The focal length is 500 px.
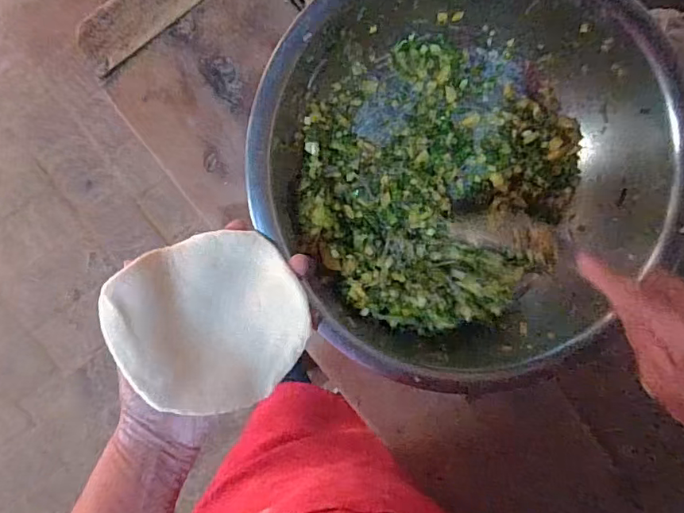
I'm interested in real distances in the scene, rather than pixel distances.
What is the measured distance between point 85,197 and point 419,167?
91.4 centimetres

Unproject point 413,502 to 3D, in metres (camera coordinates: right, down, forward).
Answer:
(0.065, 0.224, 0.477)

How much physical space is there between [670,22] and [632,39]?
8.5cm

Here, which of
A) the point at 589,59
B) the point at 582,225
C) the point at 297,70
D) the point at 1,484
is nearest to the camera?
the point at 297,70

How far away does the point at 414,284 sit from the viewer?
43.3 centimetres

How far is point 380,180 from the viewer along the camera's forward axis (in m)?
0.460

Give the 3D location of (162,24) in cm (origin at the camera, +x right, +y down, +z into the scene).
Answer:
(-16.2, -21.0, 44.0)

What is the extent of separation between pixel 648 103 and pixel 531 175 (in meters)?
0.110

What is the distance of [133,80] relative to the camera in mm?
455

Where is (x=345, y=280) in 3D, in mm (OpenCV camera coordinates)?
(3, 19, 426)

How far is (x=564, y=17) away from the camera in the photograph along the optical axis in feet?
1.330

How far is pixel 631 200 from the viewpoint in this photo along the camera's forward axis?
16.85 inches

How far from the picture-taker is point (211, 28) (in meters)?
0.446

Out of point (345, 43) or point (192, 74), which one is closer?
point (345, 43)

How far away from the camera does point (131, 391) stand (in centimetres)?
32.0

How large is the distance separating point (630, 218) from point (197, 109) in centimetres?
39.3

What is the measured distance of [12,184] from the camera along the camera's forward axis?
1102 millimetres

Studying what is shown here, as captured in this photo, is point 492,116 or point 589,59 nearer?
point 589,59

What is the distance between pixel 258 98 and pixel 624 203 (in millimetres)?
321

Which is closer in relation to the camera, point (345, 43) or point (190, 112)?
point (345, 43)

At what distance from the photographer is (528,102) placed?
0.467 meters

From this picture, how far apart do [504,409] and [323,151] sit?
311mm

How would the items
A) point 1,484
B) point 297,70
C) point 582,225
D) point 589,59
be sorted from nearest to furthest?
point 297,70, point 589,59, point 582,225, point 1,484
